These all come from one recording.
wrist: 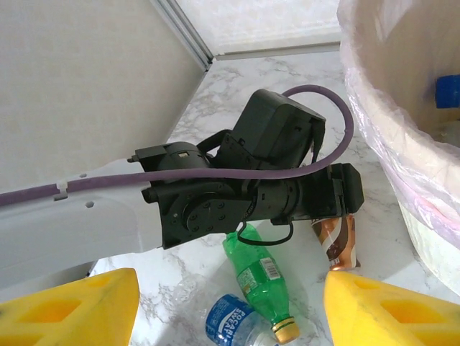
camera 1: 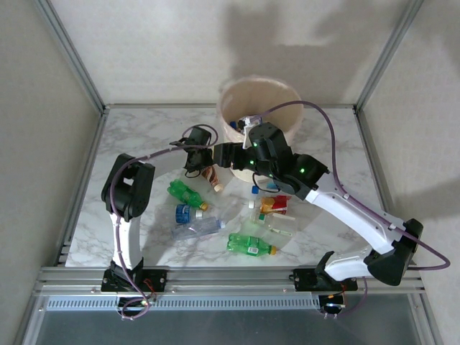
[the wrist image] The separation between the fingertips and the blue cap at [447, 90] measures 28.2 cm.
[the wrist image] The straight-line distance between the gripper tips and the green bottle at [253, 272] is 29.5 cm.
